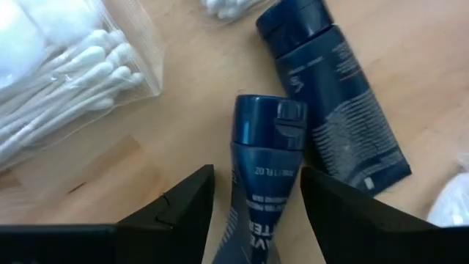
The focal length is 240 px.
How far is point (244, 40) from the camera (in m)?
0.112
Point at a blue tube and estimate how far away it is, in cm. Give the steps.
Position in the image: (269, 119)
Opposite edges: (232, 178), (292, 186)
Size in pixels = sqrt((292 - 232)**2 + (186 - 178)**2) = 61 px
Actual size ~ 2.3 cm
Depth = focal length * actual size / size in pixels = 240 * 2.3 / 61 = 9.0 cm
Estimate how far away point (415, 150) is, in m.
0.123
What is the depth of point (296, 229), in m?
0.115
